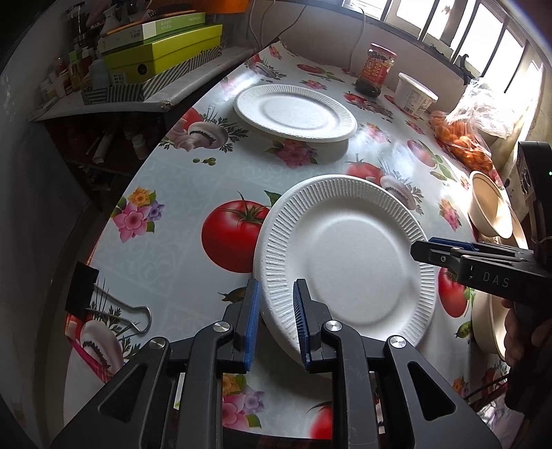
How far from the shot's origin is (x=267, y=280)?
0.452 ft

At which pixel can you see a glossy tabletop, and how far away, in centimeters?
(193, 193), 18.7 centimeters

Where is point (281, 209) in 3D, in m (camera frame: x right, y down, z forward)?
(0.005, -0.017, 0.161)

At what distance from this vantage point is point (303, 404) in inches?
4.50

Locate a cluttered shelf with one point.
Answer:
(103, 107)

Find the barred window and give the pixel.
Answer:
(459,31)

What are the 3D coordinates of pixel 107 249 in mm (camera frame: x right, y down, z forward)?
(-149, 16, 146)

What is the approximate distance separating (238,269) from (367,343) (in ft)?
0.367

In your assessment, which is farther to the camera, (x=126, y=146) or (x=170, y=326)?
(x=126, y=146)

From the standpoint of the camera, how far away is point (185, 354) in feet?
0.200

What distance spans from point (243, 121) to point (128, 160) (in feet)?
1.724

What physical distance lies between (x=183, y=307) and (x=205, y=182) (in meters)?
0.118

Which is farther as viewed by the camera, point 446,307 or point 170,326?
point 446,307

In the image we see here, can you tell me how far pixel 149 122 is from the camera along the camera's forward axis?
531mm

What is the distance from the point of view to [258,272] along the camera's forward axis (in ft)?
0.459

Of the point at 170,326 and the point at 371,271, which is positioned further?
the point at 371,271

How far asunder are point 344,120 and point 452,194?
0.738ft

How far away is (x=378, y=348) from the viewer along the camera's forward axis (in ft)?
0.216

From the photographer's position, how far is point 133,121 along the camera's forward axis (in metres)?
0.559

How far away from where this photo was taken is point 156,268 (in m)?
0.149
